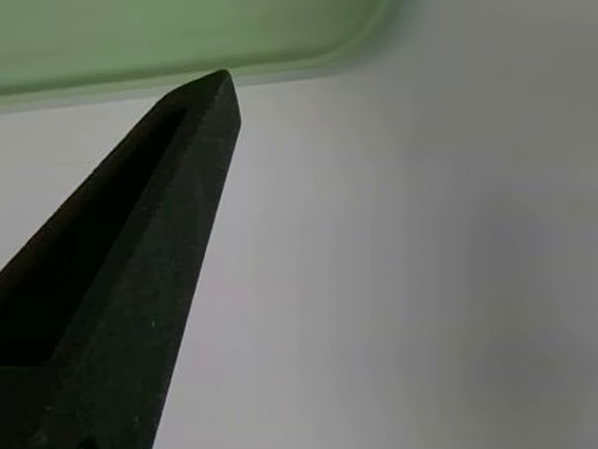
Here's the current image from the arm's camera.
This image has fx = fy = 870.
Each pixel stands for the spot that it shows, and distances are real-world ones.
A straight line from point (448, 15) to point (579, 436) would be 14 cm long.
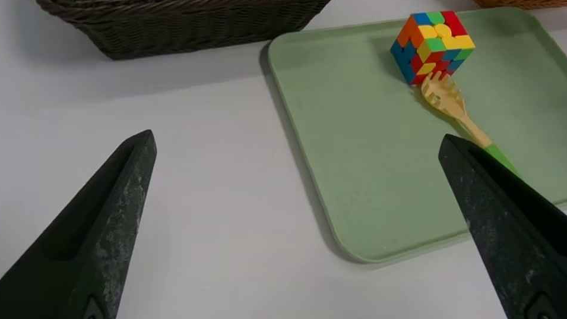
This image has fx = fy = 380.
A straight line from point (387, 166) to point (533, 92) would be 23 cm long.
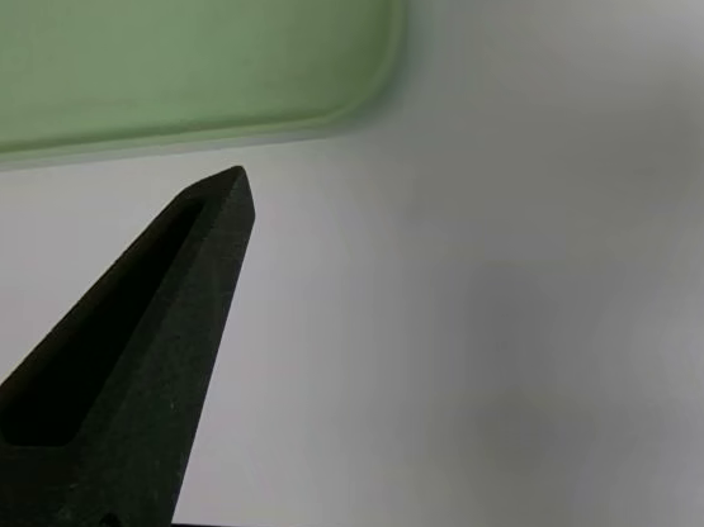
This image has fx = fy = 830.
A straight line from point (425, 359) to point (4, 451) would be 21 cm long.
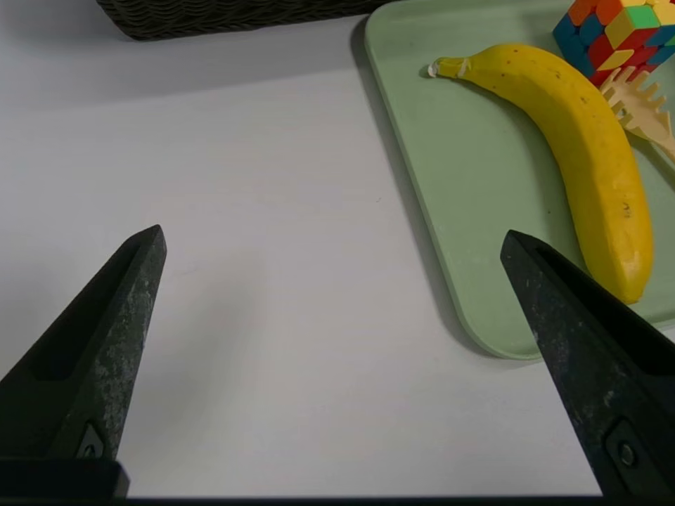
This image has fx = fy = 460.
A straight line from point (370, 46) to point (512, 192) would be 14 cm long.
